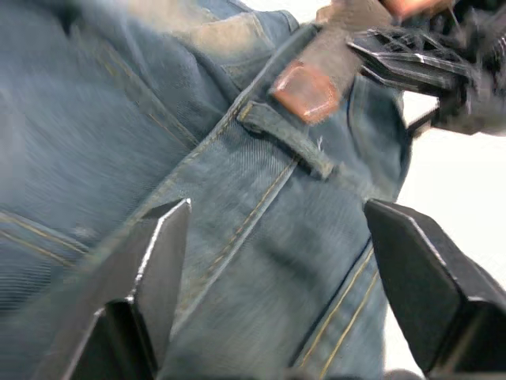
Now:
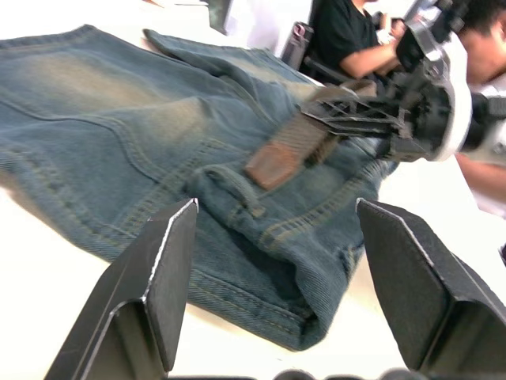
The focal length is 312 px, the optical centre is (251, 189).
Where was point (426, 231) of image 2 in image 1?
on the gripper
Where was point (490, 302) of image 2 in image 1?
on the gripper
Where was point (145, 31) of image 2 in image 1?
out of view
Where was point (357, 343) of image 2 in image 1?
hidden
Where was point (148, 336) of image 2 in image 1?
on the gripper
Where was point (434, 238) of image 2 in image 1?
on the gripper
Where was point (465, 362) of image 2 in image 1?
on the gripper
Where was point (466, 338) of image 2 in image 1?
on the gripper
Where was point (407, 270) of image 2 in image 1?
on the gripper
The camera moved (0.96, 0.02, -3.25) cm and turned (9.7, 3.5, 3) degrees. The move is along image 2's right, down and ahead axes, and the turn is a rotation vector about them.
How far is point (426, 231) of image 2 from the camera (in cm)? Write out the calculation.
In image 1: it moves with the camera, so can't triangulate
Depth ≈ 7.2 cm
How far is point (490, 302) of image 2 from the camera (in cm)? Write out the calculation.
In image 1: it moves with the camera, so can't triangulate
Depth ≈ 5.5 cm
